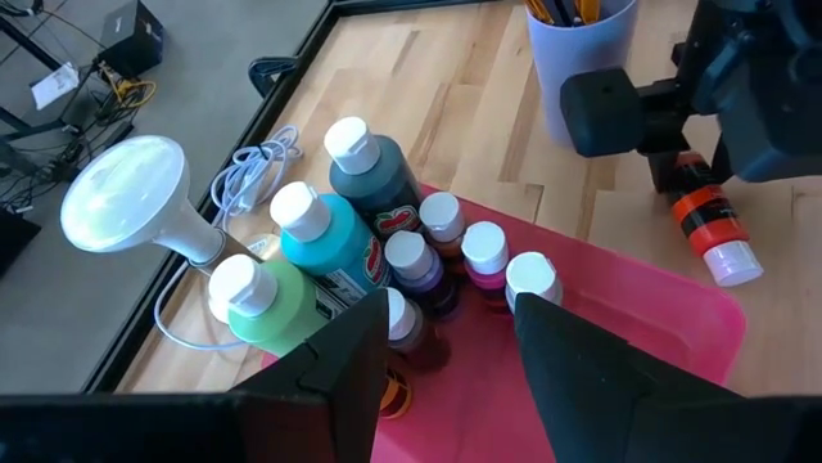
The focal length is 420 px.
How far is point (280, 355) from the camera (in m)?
0.24
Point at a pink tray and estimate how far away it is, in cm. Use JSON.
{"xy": [472, 423], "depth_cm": 29.5}
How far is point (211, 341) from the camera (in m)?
0.41
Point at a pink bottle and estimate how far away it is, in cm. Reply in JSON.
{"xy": [483, 243], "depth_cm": 25.0}
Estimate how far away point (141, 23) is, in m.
2.82
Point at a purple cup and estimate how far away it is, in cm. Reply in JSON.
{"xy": [574, 50], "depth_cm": 29.1}
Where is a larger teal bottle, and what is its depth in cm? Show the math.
Location: (329, 245)
Edge pixels: (302, 269), (356, 214)
Span in the image = √((356 − 302)² + (269 − 214)²) = 77 px
True span ≈ 4.4 cm
Distance from the camera = focal length × true span ÷ span in the image = 420 × 4.4 ÷ 77 = 24.0 cm
